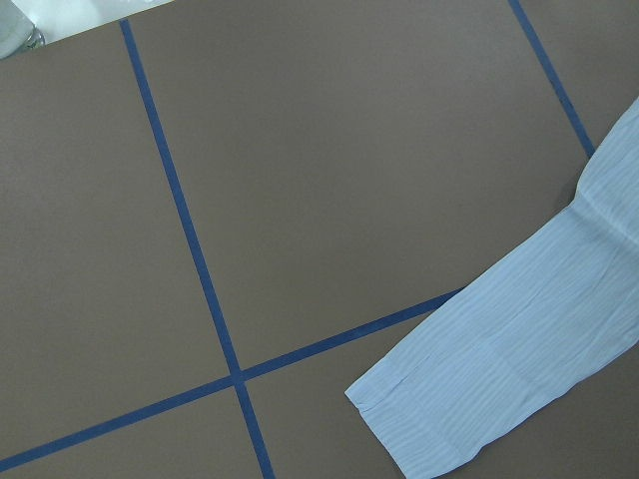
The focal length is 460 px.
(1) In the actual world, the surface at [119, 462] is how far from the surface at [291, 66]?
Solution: I get 41.7 cm.
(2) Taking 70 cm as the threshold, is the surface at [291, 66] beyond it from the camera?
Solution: No
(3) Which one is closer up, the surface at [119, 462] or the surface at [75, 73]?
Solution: The closer one is the surface at [119, 462].
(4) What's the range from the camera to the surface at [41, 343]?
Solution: About 43.9 cm.
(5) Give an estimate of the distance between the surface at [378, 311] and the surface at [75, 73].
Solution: It's about 40.2 cm.
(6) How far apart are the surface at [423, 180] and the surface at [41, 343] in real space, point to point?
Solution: Around 40.0 cm, point to point.
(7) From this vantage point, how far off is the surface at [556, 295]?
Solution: 43.4 cm, roughly.
